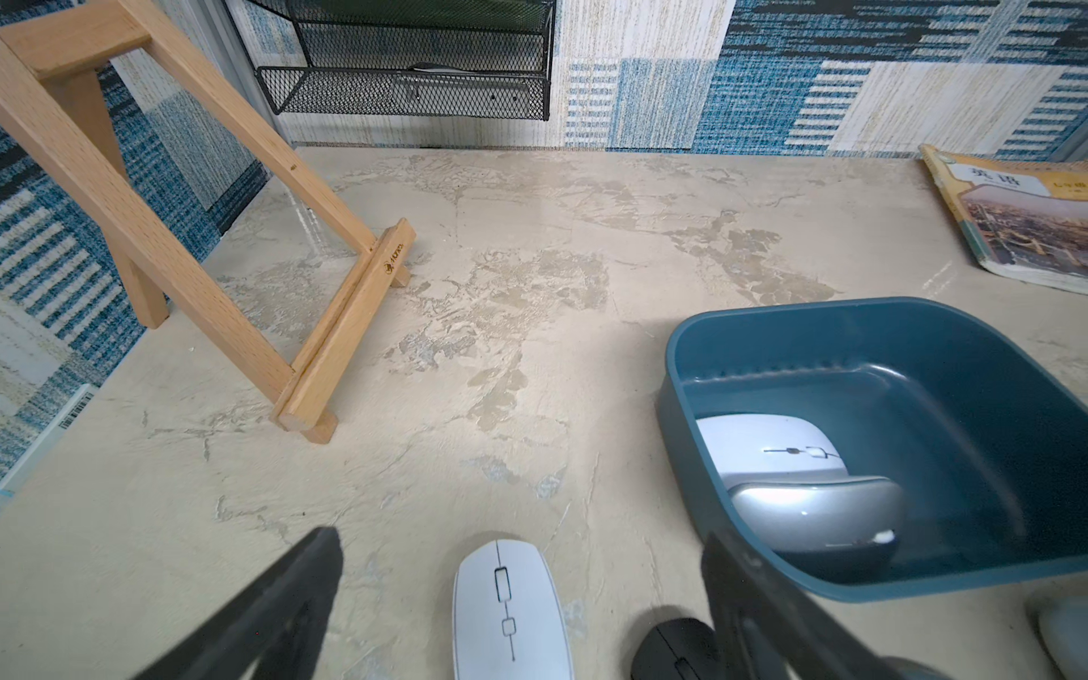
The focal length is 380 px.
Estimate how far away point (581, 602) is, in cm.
21.5
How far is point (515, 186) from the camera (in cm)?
48.8
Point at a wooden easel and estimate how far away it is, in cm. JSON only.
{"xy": [122, 24], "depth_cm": 19.7}
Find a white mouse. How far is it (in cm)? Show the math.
Location: (508, 617)
Opposite edges: (453, 609), (560, 609)
Span in pixels = 560 - 453 = 107 px
Physical span ≈ 5.5 cm
Depth = focal length * physical span / span in pixels = 380 * 5.5 / 107 = 19.5 cm
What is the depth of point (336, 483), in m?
0.255
